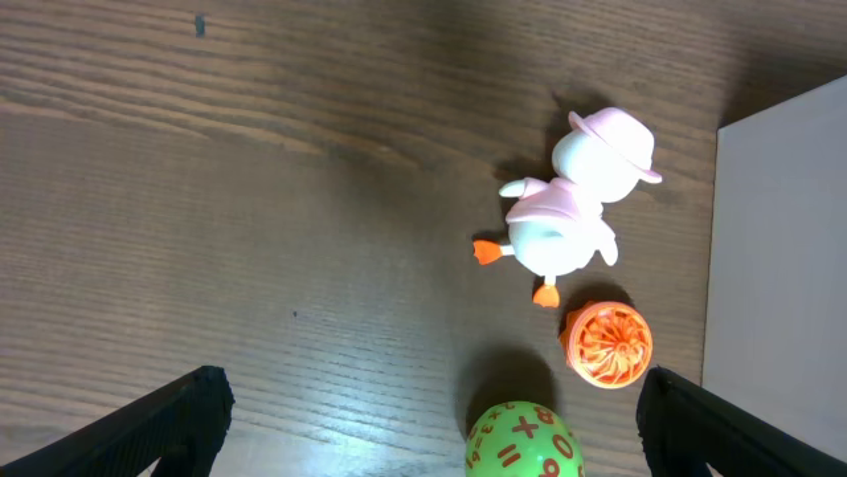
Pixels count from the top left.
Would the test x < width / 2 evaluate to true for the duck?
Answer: No.
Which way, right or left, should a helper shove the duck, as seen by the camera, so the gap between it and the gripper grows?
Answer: Right.
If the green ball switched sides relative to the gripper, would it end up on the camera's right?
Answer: No.
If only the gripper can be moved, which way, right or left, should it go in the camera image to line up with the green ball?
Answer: Right.
